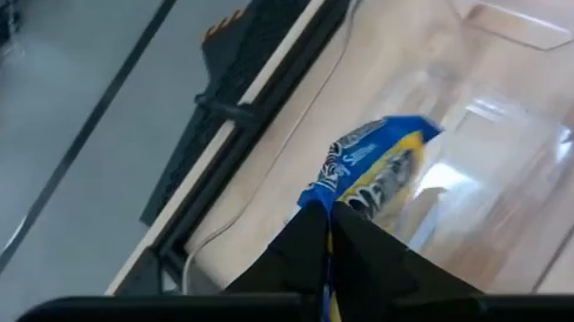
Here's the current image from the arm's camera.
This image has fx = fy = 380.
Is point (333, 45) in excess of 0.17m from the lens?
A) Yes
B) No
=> A) Yes
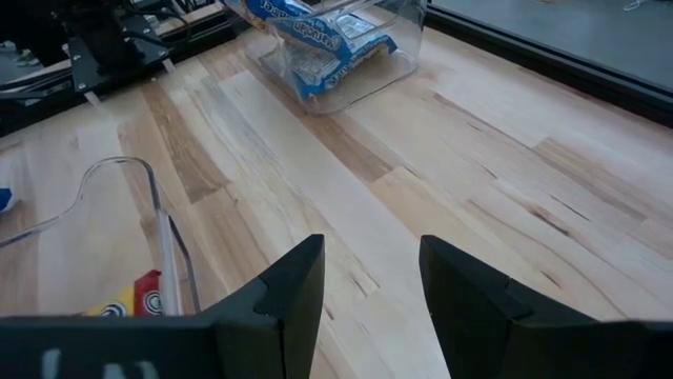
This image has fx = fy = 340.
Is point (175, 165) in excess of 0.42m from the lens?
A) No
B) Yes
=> A) No
